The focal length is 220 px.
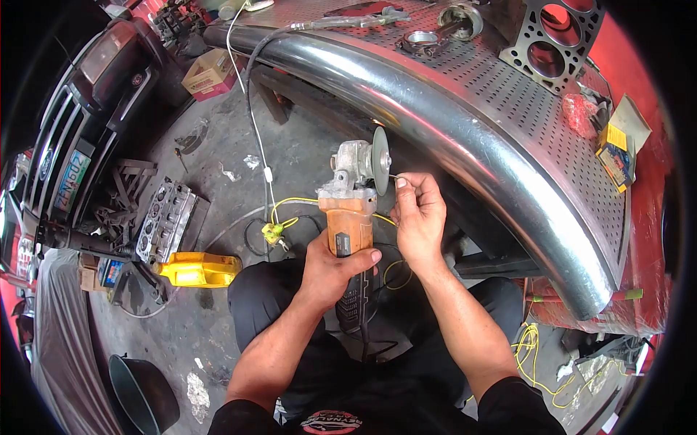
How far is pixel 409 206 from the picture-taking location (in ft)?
0.869

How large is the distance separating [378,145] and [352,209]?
0.081m

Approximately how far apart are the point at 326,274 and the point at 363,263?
48 millimetres

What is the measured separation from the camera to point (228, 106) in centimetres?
110.3

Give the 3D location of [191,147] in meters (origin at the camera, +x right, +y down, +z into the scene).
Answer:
(-0.899, -0.465, 1.064)

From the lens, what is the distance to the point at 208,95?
1.152 m

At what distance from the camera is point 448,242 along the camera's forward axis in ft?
2.332

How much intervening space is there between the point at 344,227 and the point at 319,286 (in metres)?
0.080

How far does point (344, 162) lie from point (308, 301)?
0.585 ft

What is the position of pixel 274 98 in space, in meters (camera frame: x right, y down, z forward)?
(-0.327, -0.621, 0.939)

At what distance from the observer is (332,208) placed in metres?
0.262

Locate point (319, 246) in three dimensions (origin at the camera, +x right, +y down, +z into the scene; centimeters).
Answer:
(-2.9, 2.9, 30.0)

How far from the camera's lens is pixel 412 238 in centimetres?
26.5

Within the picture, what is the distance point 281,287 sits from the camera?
350 mm

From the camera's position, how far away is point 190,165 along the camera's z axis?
1.061 meters

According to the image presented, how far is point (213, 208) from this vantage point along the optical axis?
0.950 m

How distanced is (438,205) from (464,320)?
0.166m

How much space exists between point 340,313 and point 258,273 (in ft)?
0.503
